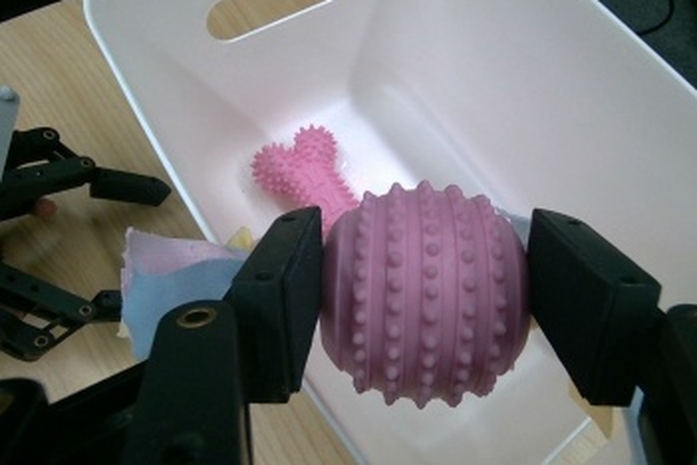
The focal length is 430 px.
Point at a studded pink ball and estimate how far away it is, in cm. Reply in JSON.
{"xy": [425, 291], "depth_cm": 8.9}
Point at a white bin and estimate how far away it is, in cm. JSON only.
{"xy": [666, 157], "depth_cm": 19.0}
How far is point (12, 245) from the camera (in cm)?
26.3
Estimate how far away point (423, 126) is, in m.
0.32
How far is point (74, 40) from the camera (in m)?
0.32
